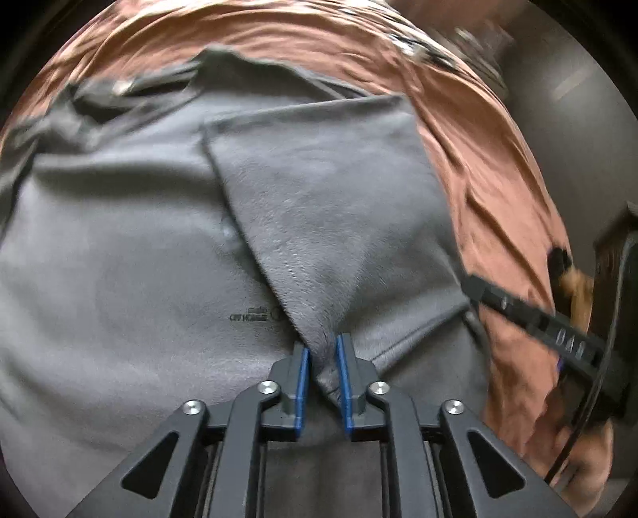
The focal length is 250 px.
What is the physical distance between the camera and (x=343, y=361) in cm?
9.2

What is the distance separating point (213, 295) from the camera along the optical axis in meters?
0.10

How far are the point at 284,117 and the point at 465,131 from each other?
0.23m

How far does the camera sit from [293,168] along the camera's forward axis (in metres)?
0.12

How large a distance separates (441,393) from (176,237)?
0.16 meters

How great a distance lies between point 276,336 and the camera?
0.10 m

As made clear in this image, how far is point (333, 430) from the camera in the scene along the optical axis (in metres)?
0.10

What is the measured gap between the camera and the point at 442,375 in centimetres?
11.6

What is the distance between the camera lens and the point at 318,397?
10.3 centimetres

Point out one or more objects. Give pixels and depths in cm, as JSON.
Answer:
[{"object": "rumpled brown blanket", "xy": [490, 159], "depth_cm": 22.8}]

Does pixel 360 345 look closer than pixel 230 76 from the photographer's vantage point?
Yes

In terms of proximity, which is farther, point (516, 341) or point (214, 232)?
point (516, 341)

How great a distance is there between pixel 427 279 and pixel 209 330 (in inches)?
4.45

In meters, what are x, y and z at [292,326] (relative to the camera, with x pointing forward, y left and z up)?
(0.108, 0.013, -0.022)

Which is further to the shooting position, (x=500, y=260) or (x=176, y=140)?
(x=500, y=260)

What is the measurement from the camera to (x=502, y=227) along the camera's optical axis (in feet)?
0.60

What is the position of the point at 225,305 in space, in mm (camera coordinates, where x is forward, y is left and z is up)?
(100, 41, -13)

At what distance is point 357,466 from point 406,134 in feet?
0.71
